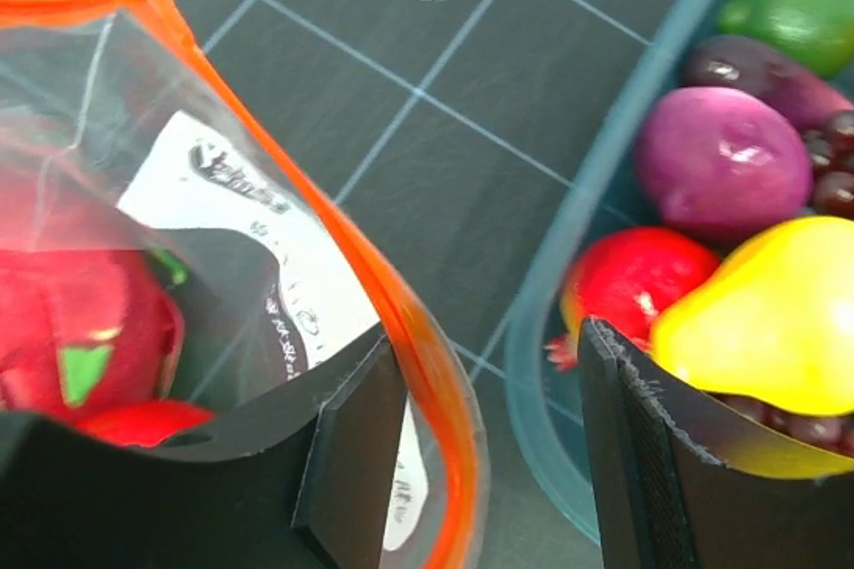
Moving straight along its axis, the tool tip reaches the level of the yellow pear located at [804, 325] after 28 mm.
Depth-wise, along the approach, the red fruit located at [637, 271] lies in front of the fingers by 78 mm.
